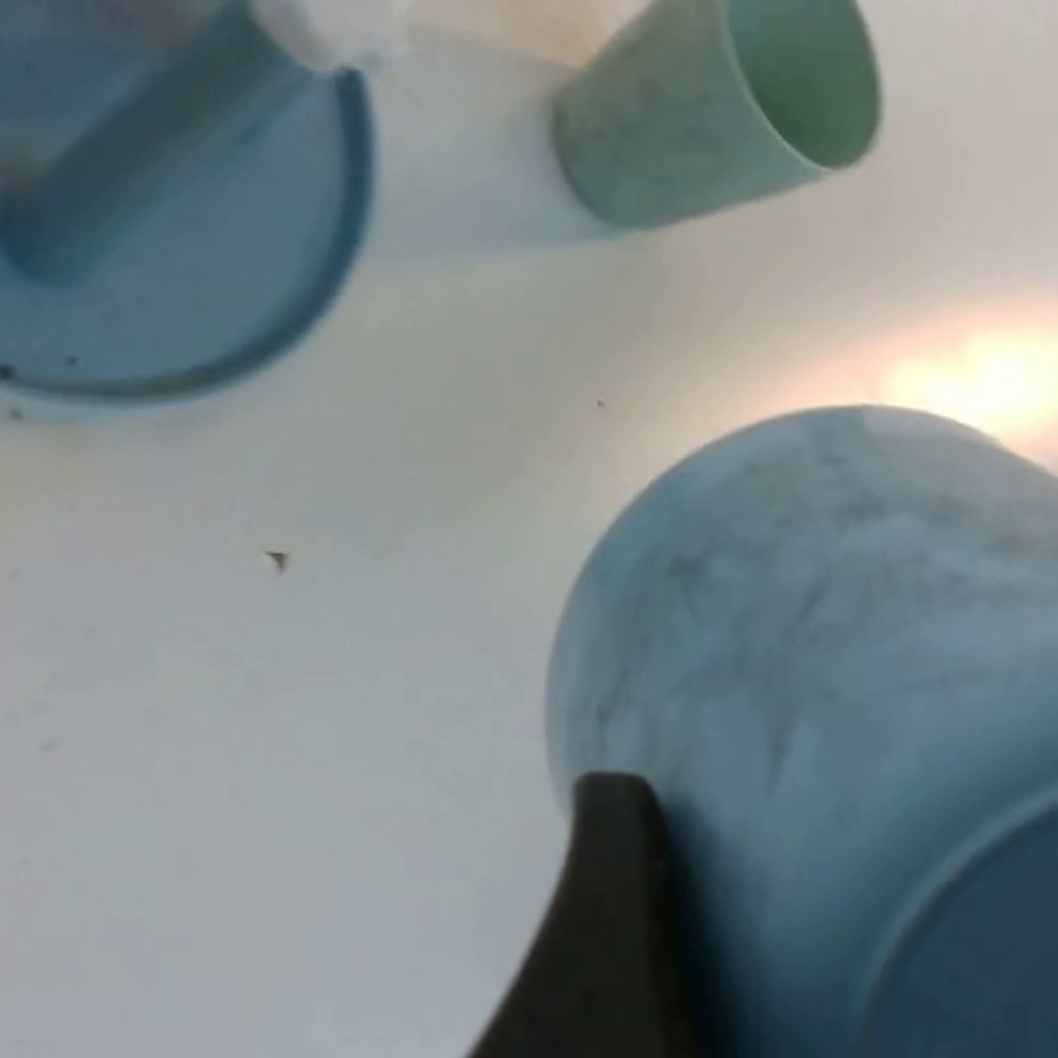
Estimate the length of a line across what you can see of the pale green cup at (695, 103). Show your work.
Physical size ≈ 10.6 cm
Edge pixels: (557, 136), (874, 62)
Size in the image = √((874 − 557)² + (136 − 62)²) = 326 px
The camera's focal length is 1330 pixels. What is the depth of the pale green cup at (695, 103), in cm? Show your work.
Depth = focal length × physical size / size in the image = 1330 × 10.6 / 326 = 43.2 cm
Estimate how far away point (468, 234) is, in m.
0.434
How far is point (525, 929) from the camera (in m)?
0.396
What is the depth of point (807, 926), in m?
0.089
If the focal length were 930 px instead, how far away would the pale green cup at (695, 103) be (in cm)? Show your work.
Depth = focal length × physical size / size in the image = 930 × 10.6 / 326 = 30.2 cm
